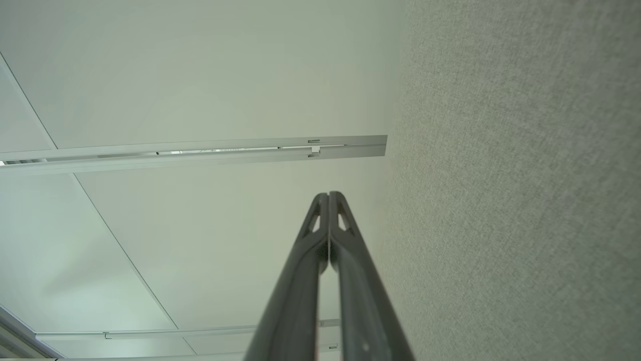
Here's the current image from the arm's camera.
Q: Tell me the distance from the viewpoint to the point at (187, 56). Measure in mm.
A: 615 millimetres
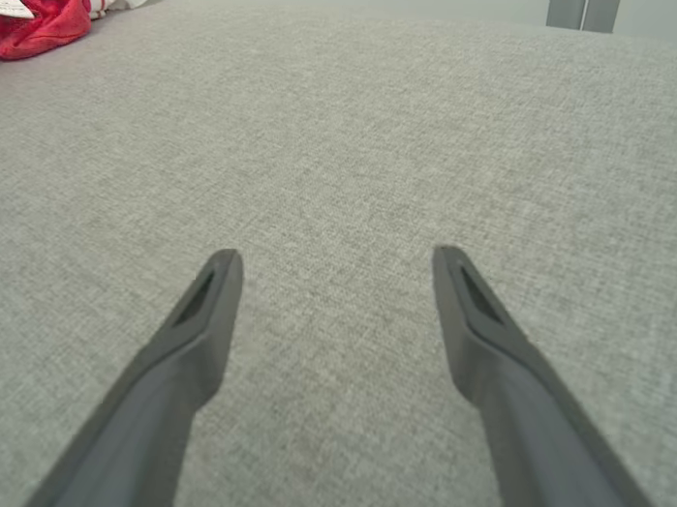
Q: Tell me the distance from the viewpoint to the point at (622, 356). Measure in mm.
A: 109 millimetres
